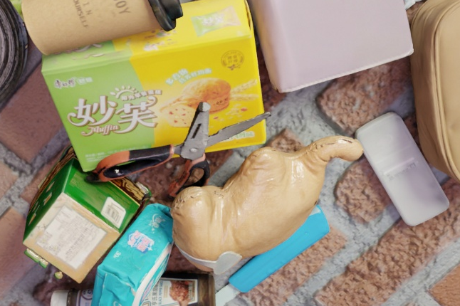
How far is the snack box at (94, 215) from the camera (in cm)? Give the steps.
Opposite edges: (126, 177), (58, 270)
Actual span ≈ 13.1 cm
Span in the image = √((126 − 58)² + (270 − 177)²) = 115 px
Focal length ≈ 650 px
Depth = focal length × actual span ÷ span in the image = 650 × 13.1 ÷ 115 = 74.0 cm
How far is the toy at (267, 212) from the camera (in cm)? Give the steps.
Opposite edges: (176, 245), (361, 144)
Actual span ≈ 23.4 cm
Span in the image = √((361 − 176)² + (245 − 144)²) = 211 px
Depth = focal length × actual span ÷ span in the image = 650 × 23.4 ÷ 211 = 72.1 cm
